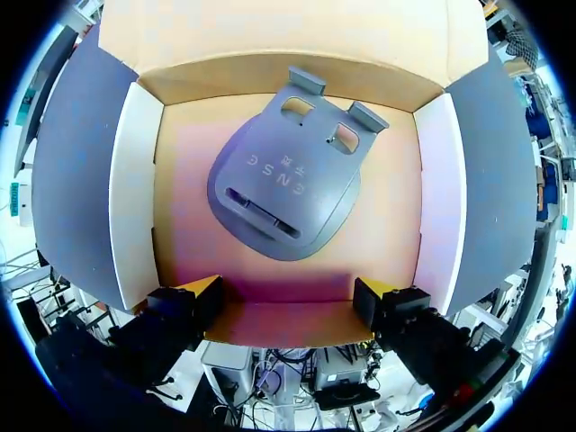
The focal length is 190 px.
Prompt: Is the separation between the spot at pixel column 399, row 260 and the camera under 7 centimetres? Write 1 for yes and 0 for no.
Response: 0

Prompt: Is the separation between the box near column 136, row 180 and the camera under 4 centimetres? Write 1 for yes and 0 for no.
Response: 0

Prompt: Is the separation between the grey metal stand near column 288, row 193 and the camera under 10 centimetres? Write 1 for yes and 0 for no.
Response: 1

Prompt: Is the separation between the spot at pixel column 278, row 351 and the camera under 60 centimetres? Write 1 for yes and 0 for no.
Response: 0

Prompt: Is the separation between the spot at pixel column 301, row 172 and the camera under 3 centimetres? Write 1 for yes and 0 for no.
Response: 0

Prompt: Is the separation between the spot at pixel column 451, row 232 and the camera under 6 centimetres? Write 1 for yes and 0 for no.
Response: 0

